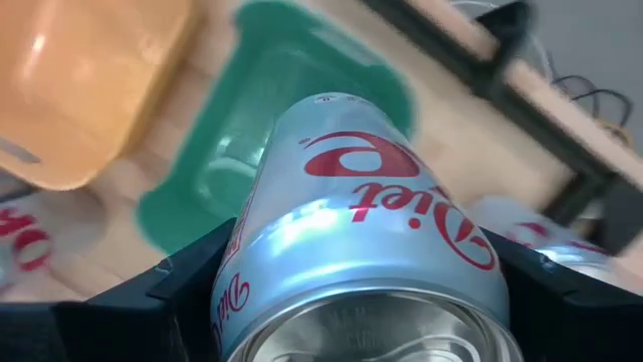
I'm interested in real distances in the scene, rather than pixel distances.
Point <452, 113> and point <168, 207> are 0.29 metres apart.
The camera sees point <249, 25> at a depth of 0.28 metres.
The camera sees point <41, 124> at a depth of 0.30 metres.
